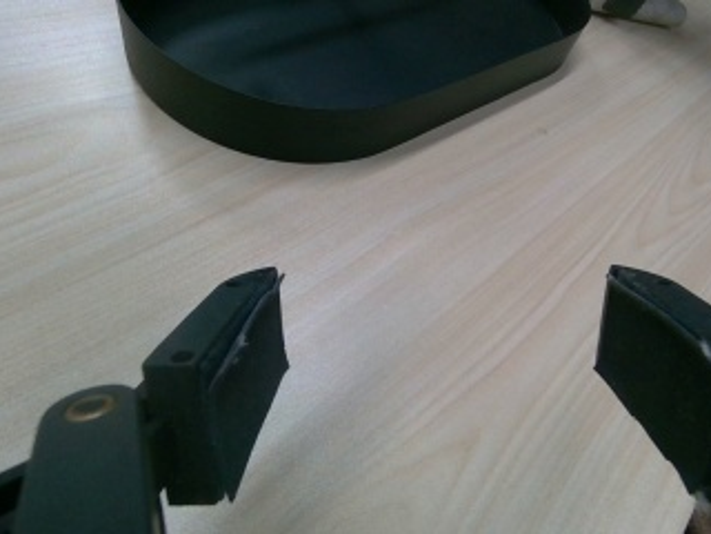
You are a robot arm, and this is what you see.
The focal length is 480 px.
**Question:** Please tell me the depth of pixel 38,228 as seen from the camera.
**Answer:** Approx. 6.6 inches.

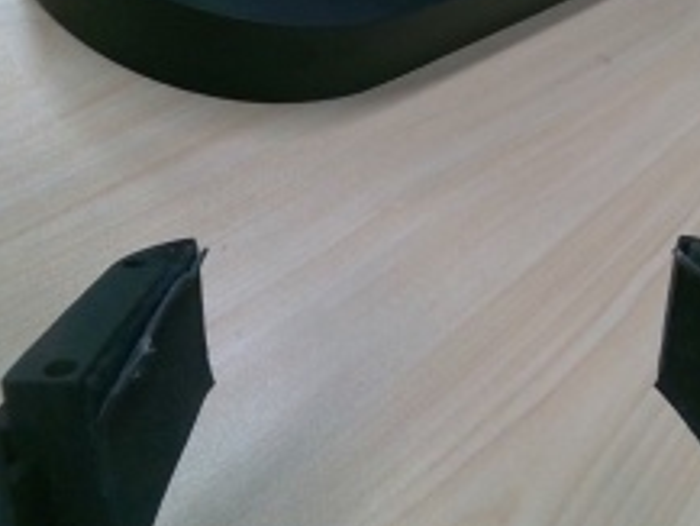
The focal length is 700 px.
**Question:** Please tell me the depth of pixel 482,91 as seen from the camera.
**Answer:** Approx. 9.3 inches.

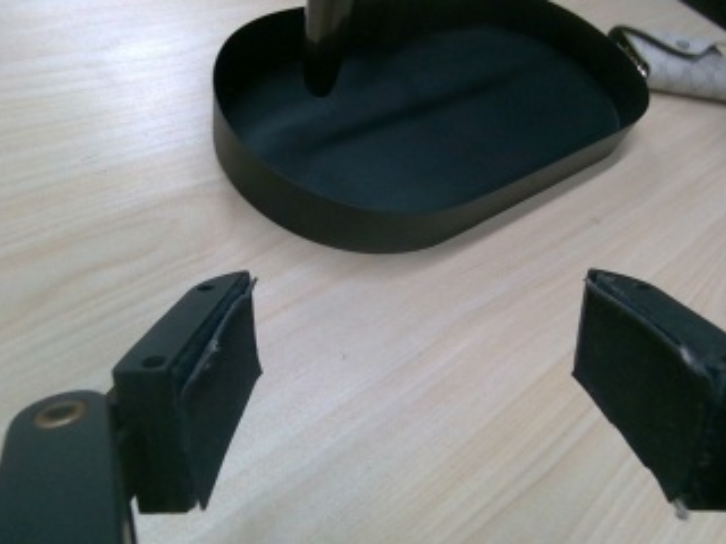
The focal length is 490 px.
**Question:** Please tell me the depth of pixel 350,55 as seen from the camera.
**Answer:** Approx. 12.2 inches.

